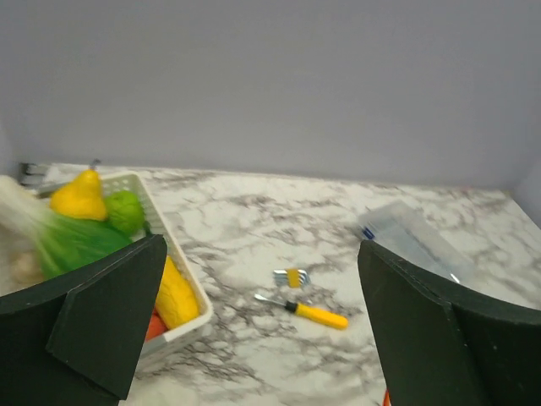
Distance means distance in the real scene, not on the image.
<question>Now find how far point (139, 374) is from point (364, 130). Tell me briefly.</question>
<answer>From point (364, 130) to point (139, 374) it is 59.0 centimetres.</answer>
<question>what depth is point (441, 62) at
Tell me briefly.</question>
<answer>Point (441, 62) appears at a camera distance of 60.5 centimetres.</answer>
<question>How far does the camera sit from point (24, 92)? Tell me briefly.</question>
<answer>The depth of point (24, 92) is 54.7 centimetres.</answer>
